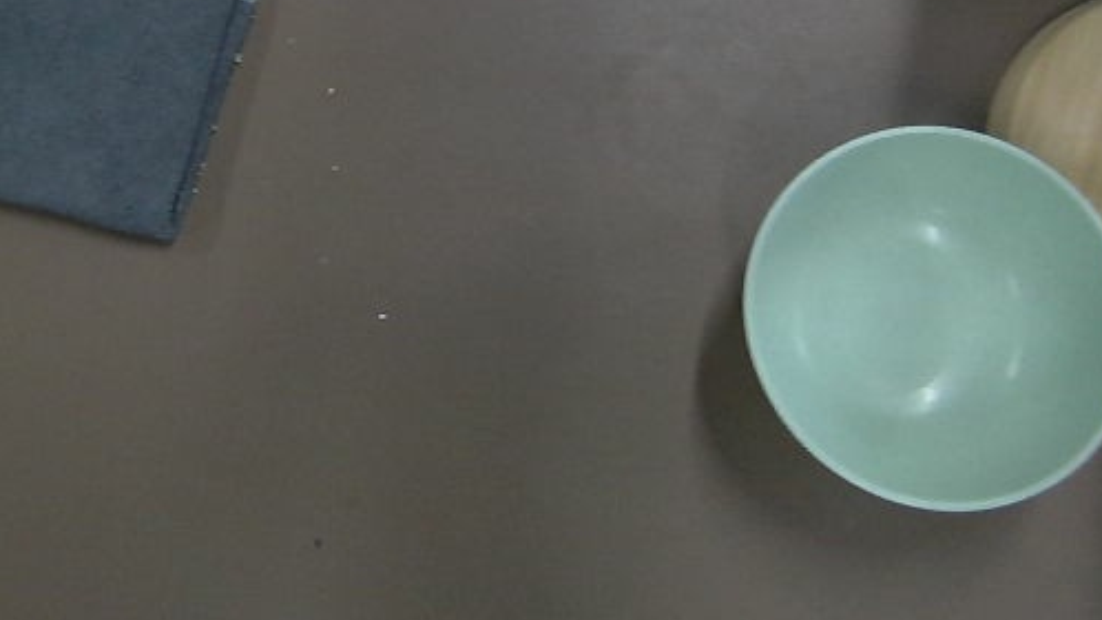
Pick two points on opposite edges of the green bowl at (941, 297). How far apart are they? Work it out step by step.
True size ≈ 13.4 cm
Edge pixels: (798, 177), (1083, 462)
Size in the image = √((1083 − 798)² + (462 − 177)²) = 403 px
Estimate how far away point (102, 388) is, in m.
0.428
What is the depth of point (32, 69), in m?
0.453
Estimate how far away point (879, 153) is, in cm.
37.8
